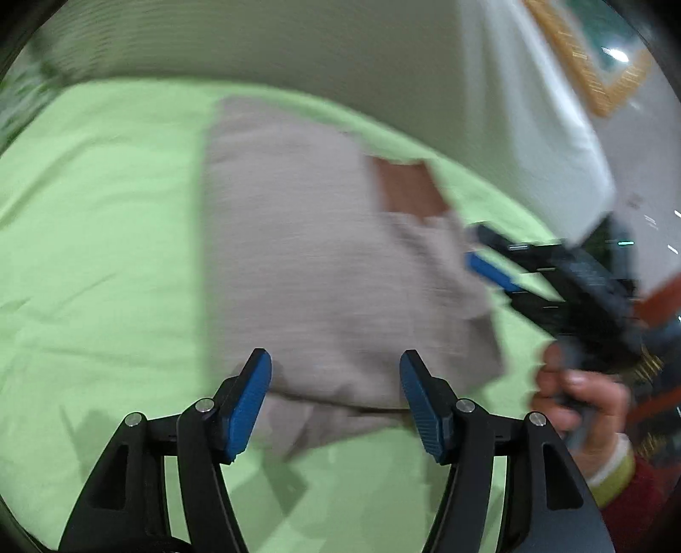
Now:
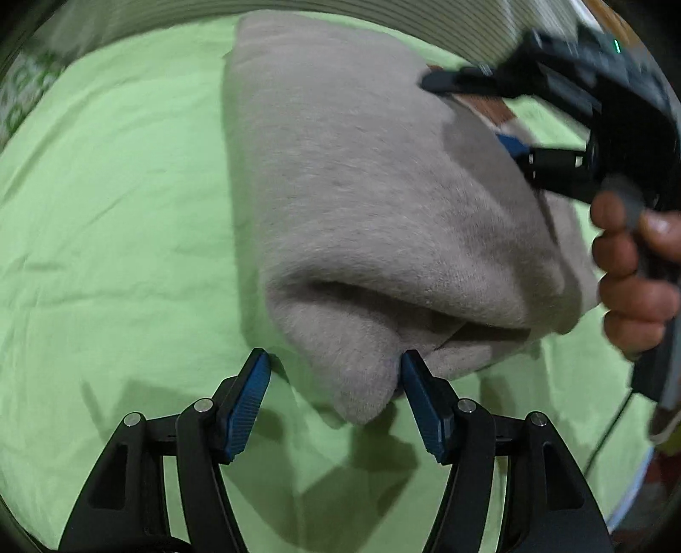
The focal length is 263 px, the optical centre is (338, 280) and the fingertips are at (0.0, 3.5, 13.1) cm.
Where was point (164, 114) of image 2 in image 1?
[147, 192]
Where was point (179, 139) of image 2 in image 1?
[158, 223]
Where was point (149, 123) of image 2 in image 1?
[133, 196]
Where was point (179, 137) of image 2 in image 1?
[159, 221]
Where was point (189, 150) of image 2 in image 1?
[166, 237]
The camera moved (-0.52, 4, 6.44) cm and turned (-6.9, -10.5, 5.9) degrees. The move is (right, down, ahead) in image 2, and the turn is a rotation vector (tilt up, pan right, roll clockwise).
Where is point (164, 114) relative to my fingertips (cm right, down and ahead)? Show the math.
Same point in image 1: (147, 192)
Lens distortion: too large to triangulate
Estimated depth ≈ 14.2 cm
Right of the camera ≈ -13.8 cm
Down from the camera ≈ -13.3 cm
From the fingertips = (right, down, depth) − fingertips = (-13.8, -13.3, 14.2) − (0.0, 3.5, 13.1) = (-13.8, -16.8, 1.1) cm
Between the fingers? no
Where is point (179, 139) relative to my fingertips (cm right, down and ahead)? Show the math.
Same point in image 1: (158, 223)
Lens distortion: too large to triangulate
Estimated depth ≈ 13.8 cm
Right of the camera ≈ -11.0 cm
Down from the camera ≈ -9.8 cm
From the fingertips = (right, down, depth) − fingertips = (-11.0, -9.8, 13.8) − (0.0, 3.5, 13.1) = (-11.0, -13.3, 0.7) cm
Between the fingers? no
